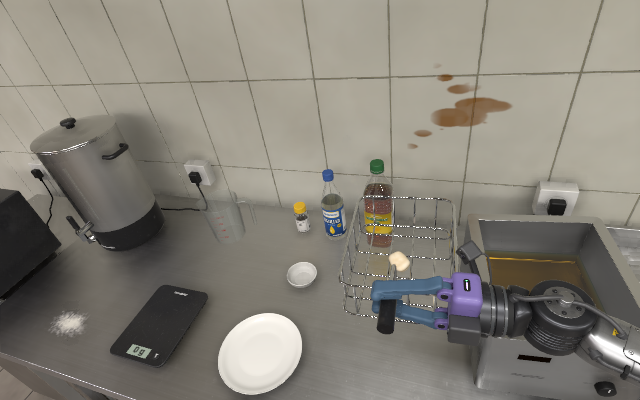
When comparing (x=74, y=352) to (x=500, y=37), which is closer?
(x=500, y=37)

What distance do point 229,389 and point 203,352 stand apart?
126 millimetres

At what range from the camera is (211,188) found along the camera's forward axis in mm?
1355

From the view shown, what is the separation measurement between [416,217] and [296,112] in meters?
0.492

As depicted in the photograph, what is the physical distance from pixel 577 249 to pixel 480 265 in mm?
283

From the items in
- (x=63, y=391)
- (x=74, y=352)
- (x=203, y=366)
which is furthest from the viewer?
(x=63, y=391)

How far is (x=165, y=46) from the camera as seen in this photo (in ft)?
3.391

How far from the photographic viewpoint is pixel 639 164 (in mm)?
830

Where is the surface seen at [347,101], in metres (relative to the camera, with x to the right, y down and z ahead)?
(0.074, -0.264, 0.962)

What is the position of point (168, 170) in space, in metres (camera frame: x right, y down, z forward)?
(-0.577, -0.112, 1.368)

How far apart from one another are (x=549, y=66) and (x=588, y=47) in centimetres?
7.1

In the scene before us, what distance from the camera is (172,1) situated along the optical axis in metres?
0.942

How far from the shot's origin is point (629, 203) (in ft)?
2.931

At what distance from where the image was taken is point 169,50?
1038 mm

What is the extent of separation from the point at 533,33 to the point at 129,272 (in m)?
1.251

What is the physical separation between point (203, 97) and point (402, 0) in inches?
25.14

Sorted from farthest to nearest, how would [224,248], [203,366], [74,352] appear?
[224,248], [74,352], [203,366]

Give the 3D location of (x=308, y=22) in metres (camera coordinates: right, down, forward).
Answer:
(-0.028, -0.428, 0.866)

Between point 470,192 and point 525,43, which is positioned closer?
point 525,43

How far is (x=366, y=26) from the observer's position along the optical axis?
0.831m

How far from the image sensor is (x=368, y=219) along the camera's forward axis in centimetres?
101.1

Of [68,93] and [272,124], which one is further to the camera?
[68,93]

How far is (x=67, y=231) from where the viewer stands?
1445 mm
